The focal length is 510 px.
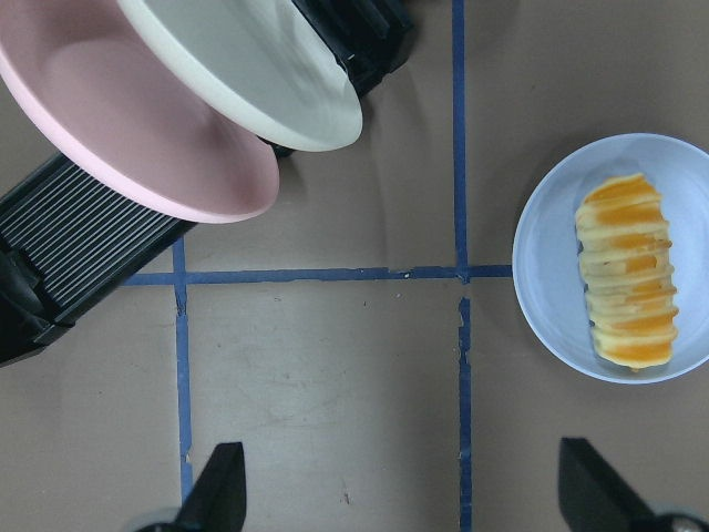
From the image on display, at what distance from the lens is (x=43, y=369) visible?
1.438ft

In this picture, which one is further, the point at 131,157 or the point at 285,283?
the point at 285,283

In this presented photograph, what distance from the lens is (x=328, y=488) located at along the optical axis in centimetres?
44.5

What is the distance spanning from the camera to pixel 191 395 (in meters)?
0.44

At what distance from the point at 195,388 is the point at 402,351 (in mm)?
180

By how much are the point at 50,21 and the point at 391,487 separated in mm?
424

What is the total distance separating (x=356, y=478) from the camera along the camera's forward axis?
1.457ft

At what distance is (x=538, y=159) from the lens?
43.0 cm

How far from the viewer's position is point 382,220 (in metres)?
0.43

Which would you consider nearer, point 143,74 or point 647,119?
point 143,74

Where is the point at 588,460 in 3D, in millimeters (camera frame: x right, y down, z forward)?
(58, 49, 129)

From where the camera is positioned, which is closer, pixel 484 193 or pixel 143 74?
pixel 143 74

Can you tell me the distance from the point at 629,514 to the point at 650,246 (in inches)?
12.92

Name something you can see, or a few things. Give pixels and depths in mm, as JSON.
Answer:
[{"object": "bread", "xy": [628, 273], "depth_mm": 388}, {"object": "plate", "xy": [544, 256], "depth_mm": 428}]

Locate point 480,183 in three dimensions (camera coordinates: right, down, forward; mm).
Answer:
(102, -69, 431)

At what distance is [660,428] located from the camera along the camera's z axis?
443mm

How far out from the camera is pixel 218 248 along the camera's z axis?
43.3 cm

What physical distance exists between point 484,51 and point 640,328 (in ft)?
0.83
